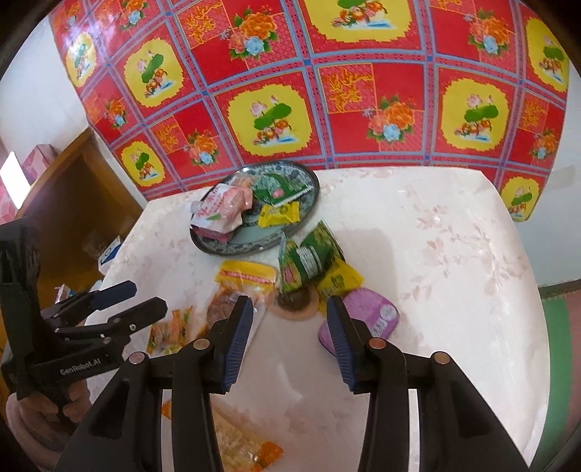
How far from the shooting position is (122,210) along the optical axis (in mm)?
449

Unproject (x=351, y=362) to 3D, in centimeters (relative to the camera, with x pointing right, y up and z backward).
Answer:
(2.2, -4.3, -6.9)

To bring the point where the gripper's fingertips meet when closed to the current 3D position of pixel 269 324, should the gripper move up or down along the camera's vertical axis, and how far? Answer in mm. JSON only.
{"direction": "down", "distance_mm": 35}

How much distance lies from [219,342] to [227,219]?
7.04 inches

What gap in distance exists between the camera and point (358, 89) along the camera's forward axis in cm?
21.5

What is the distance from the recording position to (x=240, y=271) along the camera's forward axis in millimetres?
219

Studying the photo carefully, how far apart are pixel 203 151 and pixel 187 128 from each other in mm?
51

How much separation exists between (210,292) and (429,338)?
21.3 cm

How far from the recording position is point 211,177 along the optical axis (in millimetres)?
378

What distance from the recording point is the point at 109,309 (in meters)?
0.249

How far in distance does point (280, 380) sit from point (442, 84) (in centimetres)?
35.8

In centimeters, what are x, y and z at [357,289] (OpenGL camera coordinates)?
(5.2, -3.6, -16.8)

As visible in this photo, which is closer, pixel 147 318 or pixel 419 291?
pixel 147 318

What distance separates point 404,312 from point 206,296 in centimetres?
19.4

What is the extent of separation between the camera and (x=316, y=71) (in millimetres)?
206

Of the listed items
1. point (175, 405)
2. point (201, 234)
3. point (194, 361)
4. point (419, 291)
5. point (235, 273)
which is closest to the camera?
point (175, 405)

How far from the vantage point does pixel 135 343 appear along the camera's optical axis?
0.668 ft

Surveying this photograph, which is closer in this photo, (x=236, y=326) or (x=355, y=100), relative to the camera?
(x=236, y=326)

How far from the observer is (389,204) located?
9.08 inches

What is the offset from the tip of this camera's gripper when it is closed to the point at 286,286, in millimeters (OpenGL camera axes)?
(-5, 2, -50)

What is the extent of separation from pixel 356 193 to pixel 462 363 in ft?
0.707

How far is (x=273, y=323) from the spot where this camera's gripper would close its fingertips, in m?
0.068

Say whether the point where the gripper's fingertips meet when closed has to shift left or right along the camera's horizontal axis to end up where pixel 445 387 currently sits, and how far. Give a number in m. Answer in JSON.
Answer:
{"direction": "right", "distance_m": 0.050}

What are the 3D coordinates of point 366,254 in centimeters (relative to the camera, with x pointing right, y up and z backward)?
(7.1, -1.0, -20.4)

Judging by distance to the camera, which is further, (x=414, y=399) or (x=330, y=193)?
(x=330, y=193)

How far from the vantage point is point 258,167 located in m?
0.329

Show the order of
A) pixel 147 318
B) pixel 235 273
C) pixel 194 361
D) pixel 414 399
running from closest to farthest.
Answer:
1. pixel 194 361
2. pixel 414 399
3. pixel 147 318
4. pixel 235 273
